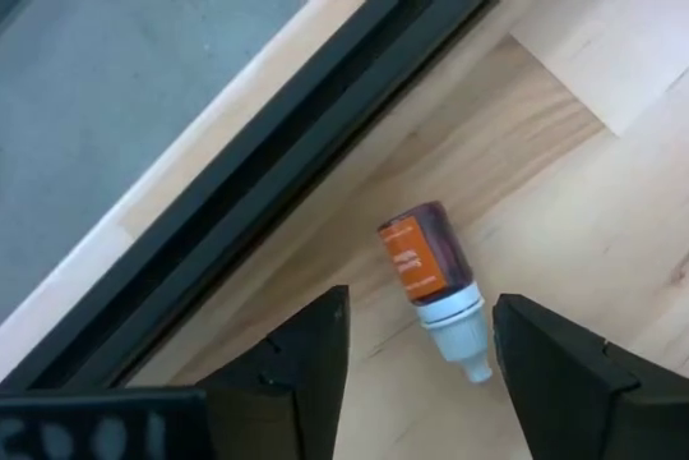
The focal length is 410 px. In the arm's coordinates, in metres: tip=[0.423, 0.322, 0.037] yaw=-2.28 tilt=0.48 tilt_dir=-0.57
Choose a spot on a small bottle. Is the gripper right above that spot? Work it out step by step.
Small bottle: at (433, 284)
Spot straight below the gripper: (427, 306)
Offset right in the picture ≈ 0.001 m
Offset up in the picture ≈ 0.006 m
Picture right, in the arm's axes = (cos(yaw), sin(yaw)) = (cos(-2.28), sin(-2.28)) = (-0.651, -0.759)
Picture up, in the arm's axes = (-sin(yaw), cos(yaw)) = (0.759, -0.651)
Move = offset right × picture right + offset up × picture up = 0.001 × (-0.651, -0.759) + 0.006 × (0.759, -0.651) = (0.004, -0.005) m
Target = tip + move = (0.423, 0.322) + (0.004, -0.005) = (0.427, 0.317) m
Length of the move = √(0.004² + (-0.005)²) = 0.006 m
Lined up (within 0.02 m)? 0.006 < 0.02, so yes
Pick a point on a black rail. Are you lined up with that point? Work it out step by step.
Black rail: at (271, 152)
Spot straight below the gripper: (427, 306)
Offset right in the picture ≈ -0.040 m
Offset up in the picture ≈ 0.040 m
Picture right, in the arm's axes = (cos(yaw), sin(yaw)) = (cos(-2.28), sin(-2.28)) = (-0.651, -0.759)
Picture up, in the arm's axes = (-sin(yaw), cos(yaw)) = (0.759, -0.651)
Move = offset right × picture right + offset up × picture up = -0.040 × (-0.651, -0.759) + 0.040 × (0.759, -0.651) = (0.056, 0.004) m
Target = tip + move = (0.423, 0.322) + (0.056, 0.004) = (0.479, 0.326) m
Length of the move = √(0.056² + 0.004²) = 0.056 m
Lined up (within 0.02 m)? 0.056 ≥ 0.02, so no
